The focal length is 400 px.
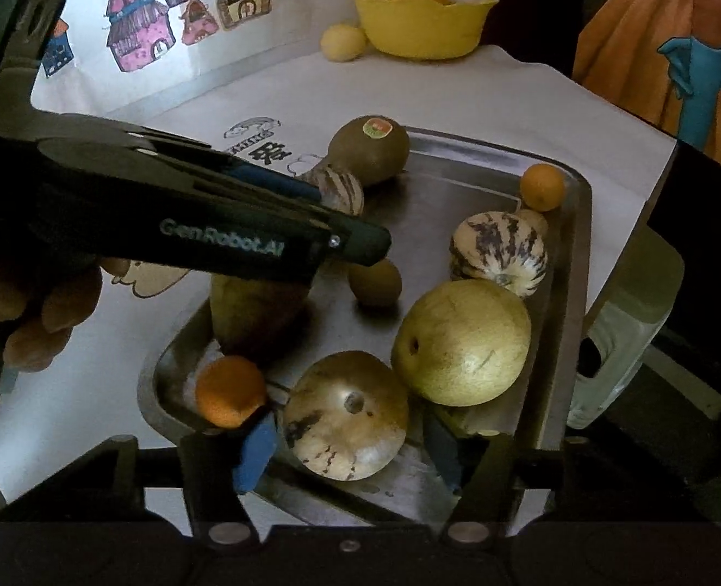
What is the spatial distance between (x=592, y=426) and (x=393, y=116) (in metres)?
0.771

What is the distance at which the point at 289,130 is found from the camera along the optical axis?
0.370 metres

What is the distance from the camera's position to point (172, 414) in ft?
0.581

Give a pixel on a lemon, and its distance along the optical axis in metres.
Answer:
(343, 42), 0.473 metres

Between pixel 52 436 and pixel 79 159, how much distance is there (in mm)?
189

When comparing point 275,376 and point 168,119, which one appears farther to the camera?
point 168,119

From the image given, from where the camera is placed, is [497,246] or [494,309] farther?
[497,246]

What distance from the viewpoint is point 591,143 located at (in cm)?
35.1

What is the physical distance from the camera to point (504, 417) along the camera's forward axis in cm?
17.3

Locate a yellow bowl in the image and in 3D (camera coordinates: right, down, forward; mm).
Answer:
(422, 25), at (78, -334, 423)

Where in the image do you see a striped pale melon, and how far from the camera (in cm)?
(346, 417), 14.0 cm

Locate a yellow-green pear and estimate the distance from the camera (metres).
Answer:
(462, 343), 0.147 metres

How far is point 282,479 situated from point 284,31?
543 millimetres

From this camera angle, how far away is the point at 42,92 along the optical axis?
0.970 ft

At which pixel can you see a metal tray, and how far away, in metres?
(574, 248), 0.225 metres

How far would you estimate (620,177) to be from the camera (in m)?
0.313

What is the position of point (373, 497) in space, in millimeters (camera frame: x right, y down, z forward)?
(6, 86, 156)

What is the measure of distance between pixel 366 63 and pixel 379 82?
0.076 m

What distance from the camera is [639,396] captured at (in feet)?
2.589

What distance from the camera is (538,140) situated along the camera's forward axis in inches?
13.70

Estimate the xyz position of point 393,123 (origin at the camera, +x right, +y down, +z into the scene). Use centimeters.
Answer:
(2.4, -12.3, 27.6)

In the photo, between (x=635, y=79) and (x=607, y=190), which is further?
(x=635, y=79)
